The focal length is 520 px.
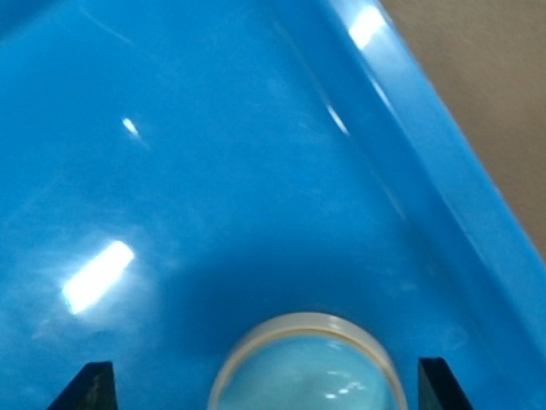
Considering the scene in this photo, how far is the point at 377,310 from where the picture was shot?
174mm

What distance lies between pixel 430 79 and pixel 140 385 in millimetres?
144

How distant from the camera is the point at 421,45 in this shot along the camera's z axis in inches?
6.50

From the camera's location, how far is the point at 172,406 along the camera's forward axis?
0.603 feet

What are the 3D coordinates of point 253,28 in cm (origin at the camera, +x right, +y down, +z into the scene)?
(-0.6, -5.9, 16.9)

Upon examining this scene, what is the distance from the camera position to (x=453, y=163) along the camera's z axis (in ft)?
0.449

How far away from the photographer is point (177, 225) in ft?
0.582

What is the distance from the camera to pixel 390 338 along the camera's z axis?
0.174 metres

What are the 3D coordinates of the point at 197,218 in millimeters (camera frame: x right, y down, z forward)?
(-25, 5, 176)

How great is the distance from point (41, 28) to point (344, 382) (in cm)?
15.0

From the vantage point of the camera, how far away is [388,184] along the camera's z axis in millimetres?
167

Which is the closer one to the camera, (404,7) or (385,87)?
(385,87)

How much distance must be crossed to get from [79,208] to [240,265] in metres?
0.059

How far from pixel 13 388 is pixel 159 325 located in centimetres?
5.7

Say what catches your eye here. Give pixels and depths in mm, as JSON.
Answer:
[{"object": "blue bell", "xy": [306, 402], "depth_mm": 140}]

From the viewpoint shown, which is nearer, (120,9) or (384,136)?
(384,136)

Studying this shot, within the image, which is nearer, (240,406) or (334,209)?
(240,406)

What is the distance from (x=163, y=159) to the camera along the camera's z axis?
176mm
